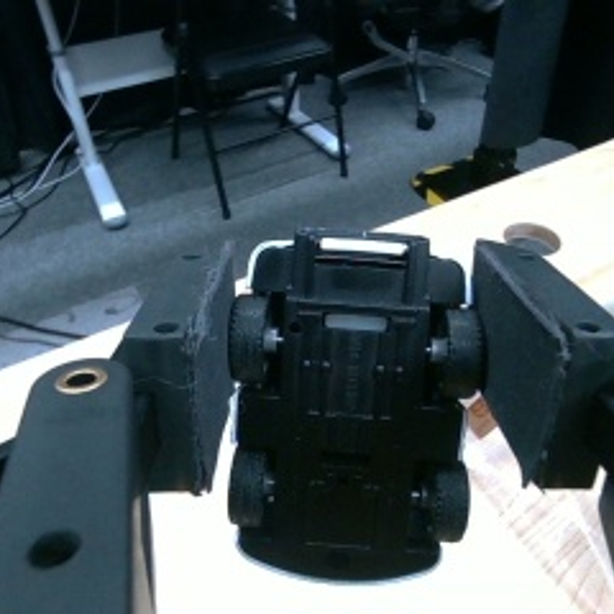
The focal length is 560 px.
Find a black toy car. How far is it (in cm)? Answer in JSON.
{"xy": [354, 333], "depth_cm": 10.1}
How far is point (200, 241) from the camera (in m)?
1.60
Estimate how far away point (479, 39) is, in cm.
249.3
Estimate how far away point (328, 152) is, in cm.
191.9
